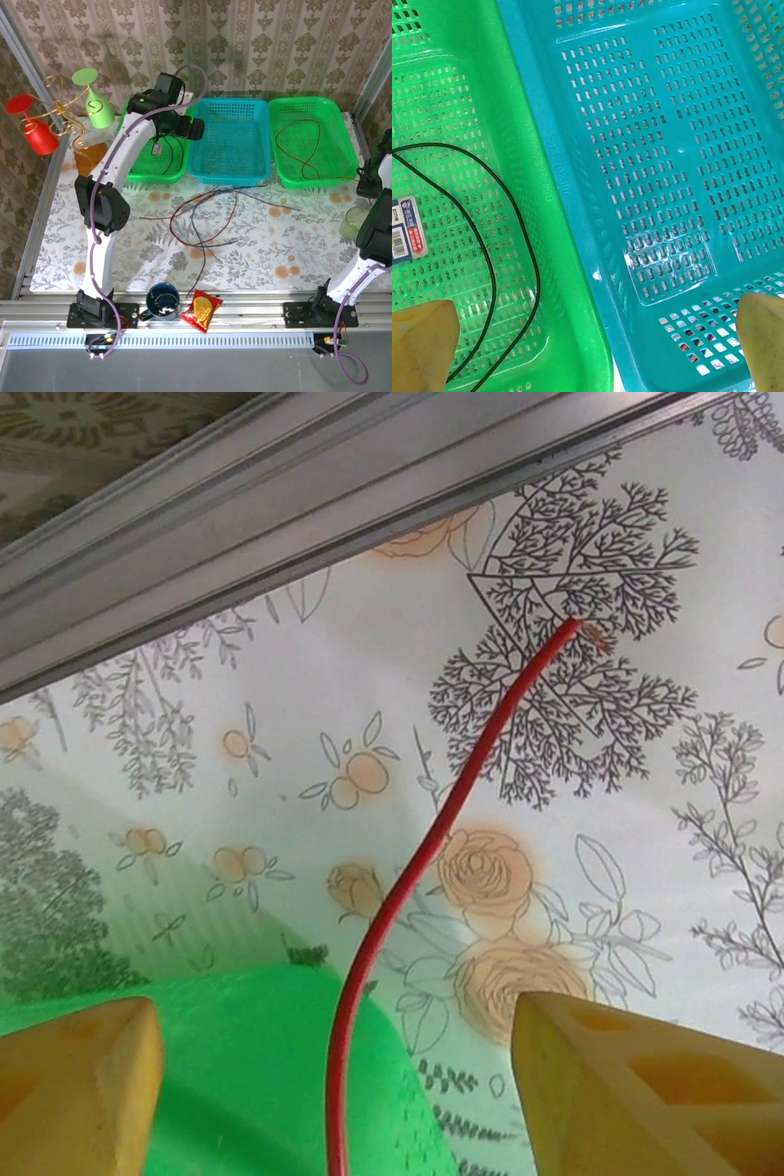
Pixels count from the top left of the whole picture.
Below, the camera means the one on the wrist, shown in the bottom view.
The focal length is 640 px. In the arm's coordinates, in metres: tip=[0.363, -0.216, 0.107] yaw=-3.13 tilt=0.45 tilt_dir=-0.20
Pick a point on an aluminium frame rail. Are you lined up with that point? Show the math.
Aluminium frame rail: at (211, 539)
Where the gripper would land: (478, 806)
Error right in the picture ~ -0.083 m
Error up in the picture ~ 0.070 m
Picture right, in the arm's axes = (cos(yaw), sin(yaw)) = (cos(-3.13), sin(-3.13)) = (-1.000, -0.012)
Picture up, in the arm's axes = (-sin(yaw), cos(yaw)) = (0.012, -1.000)
Move = error right * picture right + error up * picture up = -0.083 * (-1.000, -0.012) + 0.070 * (0.012, -1.000) = (0.084, -0.069) m
New position = tip + move = (0.363, -0.216) + (0.084, -0.069) = (0.447, -0.285) m
Distance to move = sqrt(0.084**2 + (-0.069)**2) = 0.109 m
Lined up (within 0.02 m)? 0.109 >= 0.02, so no
